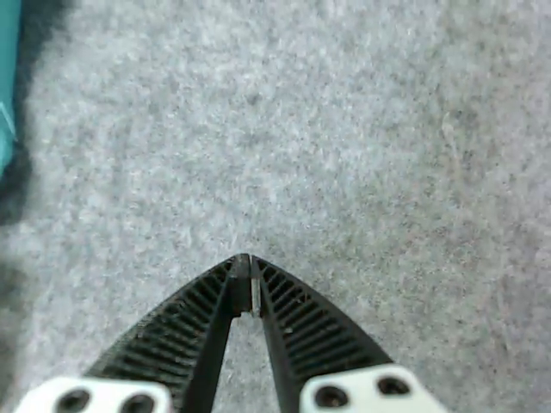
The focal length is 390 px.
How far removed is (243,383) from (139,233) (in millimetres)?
62

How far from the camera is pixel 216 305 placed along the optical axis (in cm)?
10.3

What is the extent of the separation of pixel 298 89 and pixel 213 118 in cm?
3.1

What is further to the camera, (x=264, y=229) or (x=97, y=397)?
(x=264, y=229)

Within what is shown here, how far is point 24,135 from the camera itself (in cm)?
13.1

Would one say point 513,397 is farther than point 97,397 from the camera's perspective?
Yes

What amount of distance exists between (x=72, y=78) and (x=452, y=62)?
0.13 meters

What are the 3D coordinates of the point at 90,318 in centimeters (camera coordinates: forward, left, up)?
(13.3, 5.9, -4.0)

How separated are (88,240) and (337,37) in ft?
0.36

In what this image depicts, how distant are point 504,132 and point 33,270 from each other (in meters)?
0.17

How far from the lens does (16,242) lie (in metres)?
0.13

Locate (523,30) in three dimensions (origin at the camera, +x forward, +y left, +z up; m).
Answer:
(0.138, -0.091, 0.060)

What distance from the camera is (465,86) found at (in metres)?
0.14

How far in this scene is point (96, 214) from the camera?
13.2 cm

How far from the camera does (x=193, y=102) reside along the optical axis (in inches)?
5.23

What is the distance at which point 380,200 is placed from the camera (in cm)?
13.6

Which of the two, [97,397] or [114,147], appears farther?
[114,147]

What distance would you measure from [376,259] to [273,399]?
0.06 metres

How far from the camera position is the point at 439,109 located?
0.14 metres

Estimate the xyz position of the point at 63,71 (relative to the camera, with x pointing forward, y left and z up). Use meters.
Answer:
(0.131, 0.067, 0.043)

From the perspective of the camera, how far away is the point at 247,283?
11.7 centimetres
